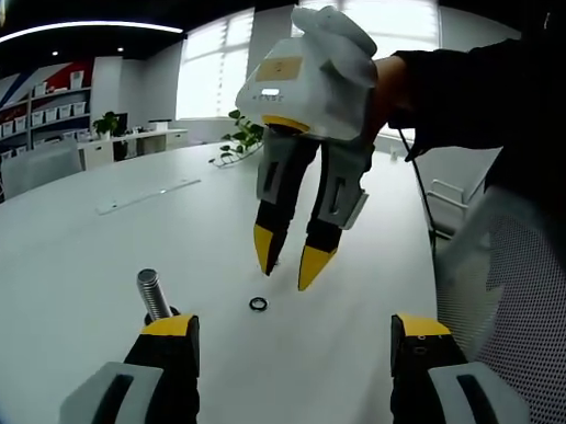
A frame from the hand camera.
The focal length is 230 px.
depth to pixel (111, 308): 181 mm
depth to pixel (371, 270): 293 mm
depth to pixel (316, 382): 144 mm
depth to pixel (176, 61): 3735 mm
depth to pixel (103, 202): 436 mm
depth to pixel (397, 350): 81 mm
